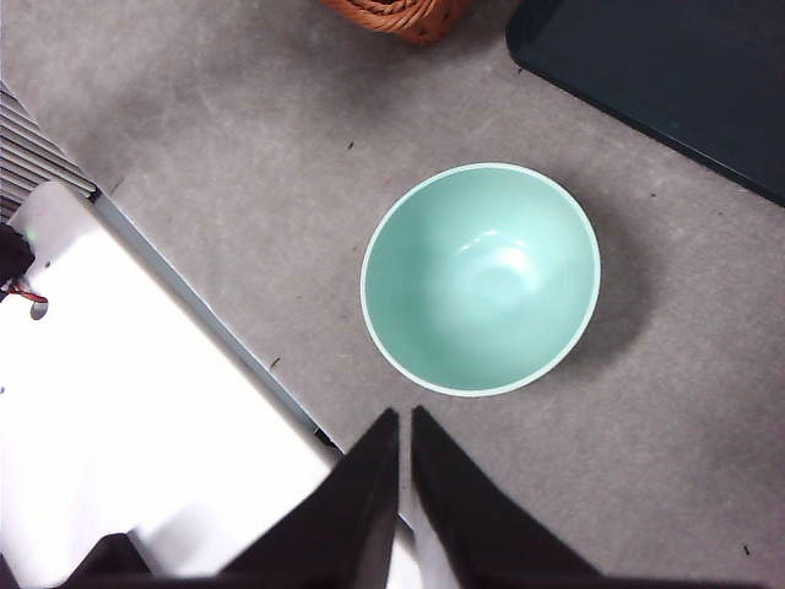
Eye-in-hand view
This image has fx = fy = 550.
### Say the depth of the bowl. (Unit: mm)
Close to 324 millimeters.

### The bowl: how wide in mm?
Looks like 114 millimeters.

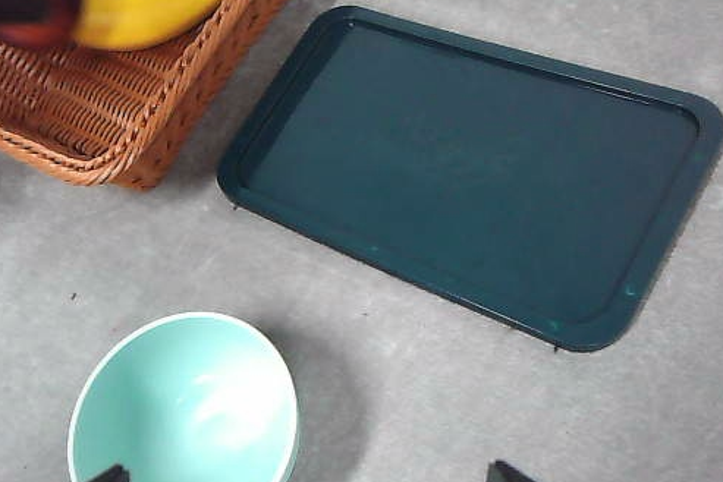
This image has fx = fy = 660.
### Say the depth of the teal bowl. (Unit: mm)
Close to 379 millimeters.

